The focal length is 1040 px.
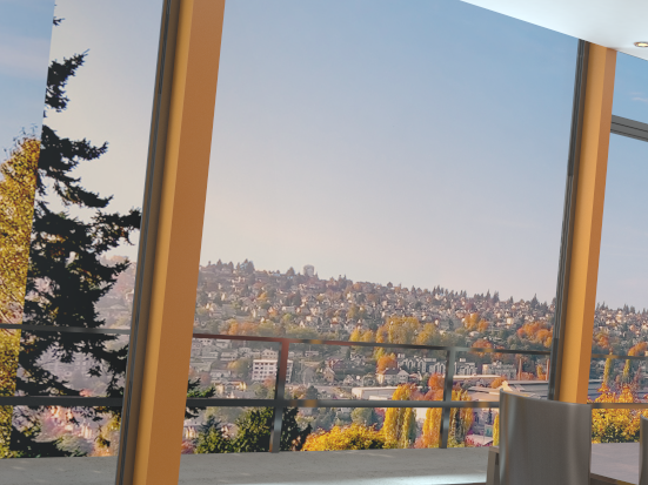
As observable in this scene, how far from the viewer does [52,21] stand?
17.5ft

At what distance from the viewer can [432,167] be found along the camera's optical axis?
661cm

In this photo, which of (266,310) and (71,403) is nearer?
(71,403)

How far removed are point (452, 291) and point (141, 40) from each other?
252 centimetres

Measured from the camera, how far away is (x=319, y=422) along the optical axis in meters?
6.19

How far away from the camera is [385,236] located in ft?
21.1

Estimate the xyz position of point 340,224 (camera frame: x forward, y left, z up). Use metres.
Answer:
(6.25, -0.10, 0.10)

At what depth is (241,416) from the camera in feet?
19.4

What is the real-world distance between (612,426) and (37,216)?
14.6ft

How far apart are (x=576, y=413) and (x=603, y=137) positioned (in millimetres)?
3951

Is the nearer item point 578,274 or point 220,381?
point 220,381

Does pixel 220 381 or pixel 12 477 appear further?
pixel 220 381

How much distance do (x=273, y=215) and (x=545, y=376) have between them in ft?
7.98

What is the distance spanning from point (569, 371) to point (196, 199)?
3.09 meters

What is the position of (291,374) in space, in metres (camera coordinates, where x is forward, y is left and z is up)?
(6.08, 0.19, -0.76)

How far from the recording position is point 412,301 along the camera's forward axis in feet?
21.5

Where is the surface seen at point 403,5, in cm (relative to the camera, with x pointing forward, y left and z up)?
(647, -50, 147)

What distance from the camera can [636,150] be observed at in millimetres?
7651

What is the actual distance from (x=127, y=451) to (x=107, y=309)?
0.75 m

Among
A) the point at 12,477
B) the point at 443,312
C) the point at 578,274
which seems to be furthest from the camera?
the point at 578,274

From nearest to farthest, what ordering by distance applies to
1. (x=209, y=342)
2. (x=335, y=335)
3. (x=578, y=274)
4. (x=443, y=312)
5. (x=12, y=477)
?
(x=12, y=477) → (x=209, y=342) → (x=335, y=335) → (x=443, y=312) → (x=578, y=274)

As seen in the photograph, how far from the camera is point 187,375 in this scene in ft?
18.1

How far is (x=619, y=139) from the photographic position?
7546 mm
